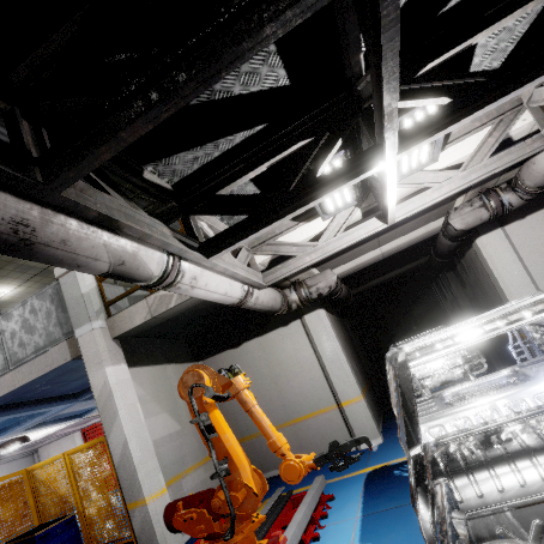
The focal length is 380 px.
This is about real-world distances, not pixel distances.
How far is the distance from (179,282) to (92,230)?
1288 mm

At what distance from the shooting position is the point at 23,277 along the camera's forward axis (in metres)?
9.91

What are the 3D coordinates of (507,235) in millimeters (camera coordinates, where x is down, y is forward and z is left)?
(-687, 8386, -4773)

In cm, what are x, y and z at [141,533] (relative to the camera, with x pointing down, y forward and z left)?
(414, 549, 206)

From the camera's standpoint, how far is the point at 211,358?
32.2ft

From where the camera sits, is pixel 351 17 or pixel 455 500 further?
pixel 351 17

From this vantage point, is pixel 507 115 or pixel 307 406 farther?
pixel 307 406

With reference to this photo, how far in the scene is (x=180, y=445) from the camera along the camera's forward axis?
24.4 feet

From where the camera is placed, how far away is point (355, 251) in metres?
8.42

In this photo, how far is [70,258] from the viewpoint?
2.53m

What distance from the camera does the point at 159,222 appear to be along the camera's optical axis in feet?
10.8

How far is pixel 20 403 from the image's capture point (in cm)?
898

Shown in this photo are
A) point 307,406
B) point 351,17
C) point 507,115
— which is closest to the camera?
point 351,17

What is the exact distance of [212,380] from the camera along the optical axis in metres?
3.79

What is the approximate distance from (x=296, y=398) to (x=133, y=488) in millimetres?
4379

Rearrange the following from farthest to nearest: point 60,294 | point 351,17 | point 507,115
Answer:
point 60,294
point 507,115
point 351,17

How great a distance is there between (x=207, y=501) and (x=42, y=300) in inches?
225

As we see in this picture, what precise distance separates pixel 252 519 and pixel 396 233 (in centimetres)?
641

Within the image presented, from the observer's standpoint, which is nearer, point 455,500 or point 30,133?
point 455,500

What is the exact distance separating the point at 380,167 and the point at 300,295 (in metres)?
4.19

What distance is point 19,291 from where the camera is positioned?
10499mm

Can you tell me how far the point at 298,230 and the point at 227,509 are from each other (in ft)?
12.8

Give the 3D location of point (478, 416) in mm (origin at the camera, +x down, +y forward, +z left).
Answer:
(1495, 3955, -2101)
